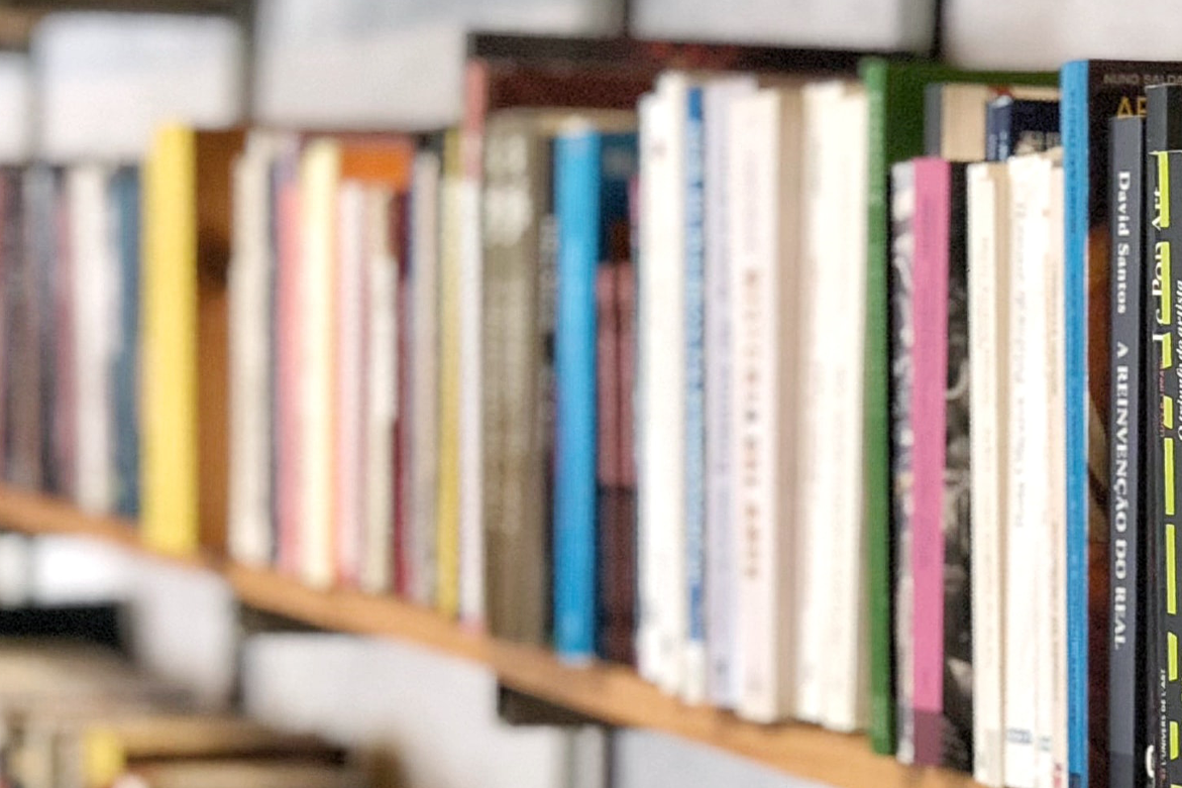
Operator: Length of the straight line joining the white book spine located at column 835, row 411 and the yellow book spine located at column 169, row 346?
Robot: 0.76m or so.
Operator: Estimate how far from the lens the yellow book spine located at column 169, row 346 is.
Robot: About 2.25m.
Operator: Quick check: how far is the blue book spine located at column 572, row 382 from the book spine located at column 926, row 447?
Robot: Looks like 0.27m.
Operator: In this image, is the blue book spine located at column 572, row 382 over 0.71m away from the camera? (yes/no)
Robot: Yes
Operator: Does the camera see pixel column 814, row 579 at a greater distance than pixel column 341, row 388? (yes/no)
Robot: No
